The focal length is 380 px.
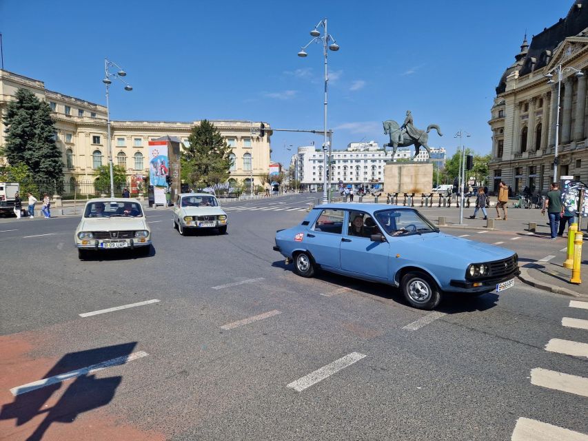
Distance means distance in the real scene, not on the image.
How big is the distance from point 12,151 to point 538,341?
6250 centimetres

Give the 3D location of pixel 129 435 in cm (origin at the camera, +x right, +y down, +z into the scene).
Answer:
(-122, 160, 283)

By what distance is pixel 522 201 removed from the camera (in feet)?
112

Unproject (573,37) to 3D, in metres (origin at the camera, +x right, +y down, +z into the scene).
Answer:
(32.62, -21.38, 44.53)

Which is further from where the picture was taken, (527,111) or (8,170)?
(527,111)

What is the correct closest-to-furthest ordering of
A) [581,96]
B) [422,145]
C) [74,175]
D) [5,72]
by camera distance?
[422,145], [581,96], [5,72], [74,175]

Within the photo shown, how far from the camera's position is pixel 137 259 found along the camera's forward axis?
10.0m

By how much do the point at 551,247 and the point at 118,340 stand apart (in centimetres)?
1308

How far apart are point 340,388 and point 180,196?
13596 millimetres

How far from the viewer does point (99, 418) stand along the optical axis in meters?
3.05

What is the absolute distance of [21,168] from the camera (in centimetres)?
3953

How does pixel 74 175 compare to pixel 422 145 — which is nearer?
pixel 422 145

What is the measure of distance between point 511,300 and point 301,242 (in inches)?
152

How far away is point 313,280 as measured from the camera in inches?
304

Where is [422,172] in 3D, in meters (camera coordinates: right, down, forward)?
(11.62, -4.34, 34.53)

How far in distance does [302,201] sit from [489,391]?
174 feet

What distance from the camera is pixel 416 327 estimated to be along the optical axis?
5.09 metres

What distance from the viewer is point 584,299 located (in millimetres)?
6531

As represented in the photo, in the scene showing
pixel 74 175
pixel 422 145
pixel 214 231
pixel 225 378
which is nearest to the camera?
pixel 225 378

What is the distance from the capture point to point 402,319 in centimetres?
542

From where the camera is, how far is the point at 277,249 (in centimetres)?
848

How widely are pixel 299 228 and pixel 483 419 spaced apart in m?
5.34

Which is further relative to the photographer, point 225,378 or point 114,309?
point 114,309
